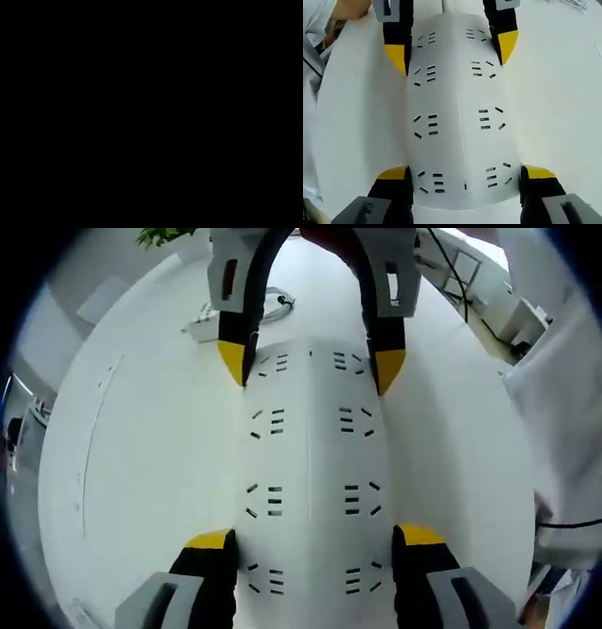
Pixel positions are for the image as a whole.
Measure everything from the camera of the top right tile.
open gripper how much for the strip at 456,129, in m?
Around 0.087 meters across.
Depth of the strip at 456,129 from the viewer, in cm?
Somewhere near 10.1 centimeters.
